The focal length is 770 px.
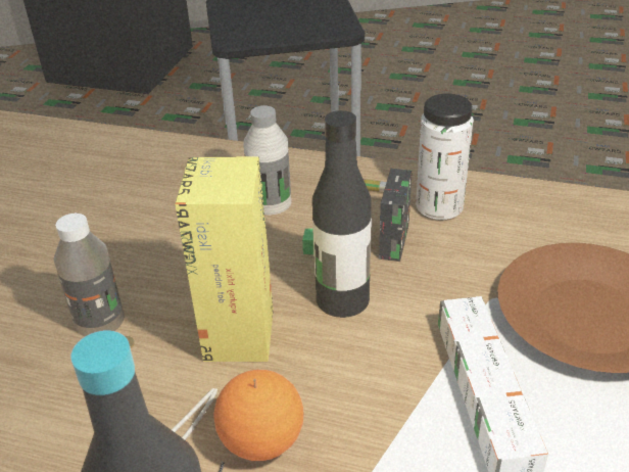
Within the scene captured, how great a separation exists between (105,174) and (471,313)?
0.56m

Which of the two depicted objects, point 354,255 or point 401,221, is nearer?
point 354,255

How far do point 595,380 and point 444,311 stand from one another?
16.1cm

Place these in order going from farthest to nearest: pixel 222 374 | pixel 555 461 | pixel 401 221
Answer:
pixel 401 221 > pixel 222 374 > pixel 555 461

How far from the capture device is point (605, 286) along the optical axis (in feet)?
2.81

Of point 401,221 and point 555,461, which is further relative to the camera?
point 401,221

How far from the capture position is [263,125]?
919 mm

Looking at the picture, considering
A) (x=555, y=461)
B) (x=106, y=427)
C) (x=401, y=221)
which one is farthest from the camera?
(x=401, y=221)

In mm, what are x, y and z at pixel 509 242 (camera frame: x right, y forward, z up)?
(235, 929, -8)

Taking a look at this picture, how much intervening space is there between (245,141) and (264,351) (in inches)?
11.27

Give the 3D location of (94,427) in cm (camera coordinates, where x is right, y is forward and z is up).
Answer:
(-12.1, 42.3, -10.6)

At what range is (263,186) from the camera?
3.150 feet

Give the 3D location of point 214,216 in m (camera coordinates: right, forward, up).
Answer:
(-0.088, 0.674, 0.018)

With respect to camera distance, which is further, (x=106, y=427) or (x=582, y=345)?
(x=582, y=345)

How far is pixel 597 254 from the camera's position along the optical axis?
0.88 m

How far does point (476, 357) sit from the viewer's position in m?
0.74

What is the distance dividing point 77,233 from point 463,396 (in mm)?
410

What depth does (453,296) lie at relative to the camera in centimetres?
85.8

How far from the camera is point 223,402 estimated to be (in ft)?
2.21

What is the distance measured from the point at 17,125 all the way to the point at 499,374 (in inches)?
33.30

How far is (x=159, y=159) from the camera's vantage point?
1098 mm

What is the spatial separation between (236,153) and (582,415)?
60.0cm

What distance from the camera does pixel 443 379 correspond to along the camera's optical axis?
764 millimetres
